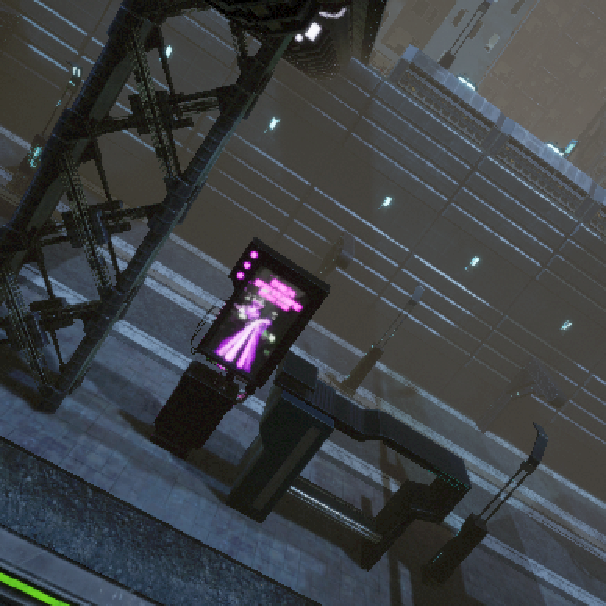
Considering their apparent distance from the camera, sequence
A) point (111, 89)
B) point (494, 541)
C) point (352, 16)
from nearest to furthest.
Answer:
point (111, 89) < point (352, 16) < point (494, 541)

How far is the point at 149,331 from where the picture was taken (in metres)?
18.1

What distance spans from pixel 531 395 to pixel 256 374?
1940 centimetres

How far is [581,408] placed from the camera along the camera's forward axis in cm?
2696

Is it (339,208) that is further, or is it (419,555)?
(339,208)

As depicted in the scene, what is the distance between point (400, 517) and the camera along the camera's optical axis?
1430 centimetres

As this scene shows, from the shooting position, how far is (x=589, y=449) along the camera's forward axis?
91.4 feet

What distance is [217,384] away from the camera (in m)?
13.8

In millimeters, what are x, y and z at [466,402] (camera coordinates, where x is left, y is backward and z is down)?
(-9094, -27655, 5323)

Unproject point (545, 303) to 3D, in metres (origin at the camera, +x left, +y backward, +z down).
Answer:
(-12.76, -25.09, 0.00)

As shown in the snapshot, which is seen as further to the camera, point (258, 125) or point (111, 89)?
point (258, 125)

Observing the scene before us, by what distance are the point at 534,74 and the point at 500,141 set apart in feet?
137

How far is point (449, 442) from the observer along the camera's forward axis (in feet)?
79.1

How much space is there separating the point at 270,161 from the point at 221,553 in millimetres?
16484

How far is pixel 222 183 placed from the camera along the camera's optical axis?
955 inches

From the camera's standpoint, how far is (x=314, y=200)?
79.1 feet

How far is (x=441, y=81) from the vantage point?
862 inches

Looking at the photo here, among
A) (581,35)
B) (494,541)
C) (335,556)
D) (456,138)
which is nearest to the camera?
(335,556)

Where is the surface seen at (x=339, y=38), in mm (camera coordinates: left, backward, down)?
(-1047, -13357, -7587)

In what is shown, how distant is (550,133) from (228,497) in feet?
201

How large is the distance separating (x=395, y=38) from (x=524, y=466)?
3464 cm

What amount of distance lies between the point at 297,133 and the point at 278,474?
15.6 metres
